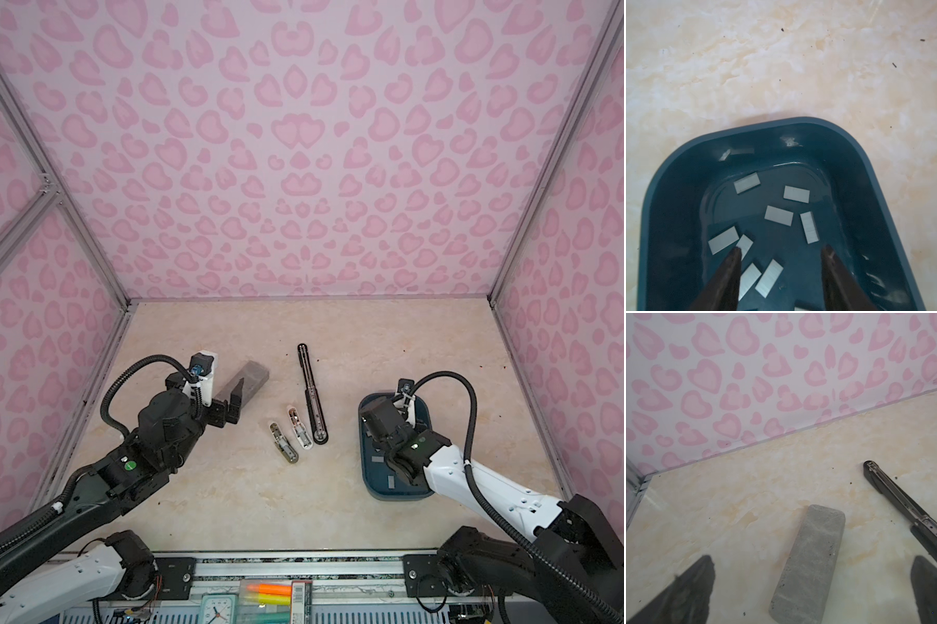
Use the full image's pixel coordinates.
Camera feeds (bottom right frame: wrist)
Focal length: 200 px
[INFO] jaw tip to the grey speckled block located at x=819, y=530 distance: 241 millimeters.
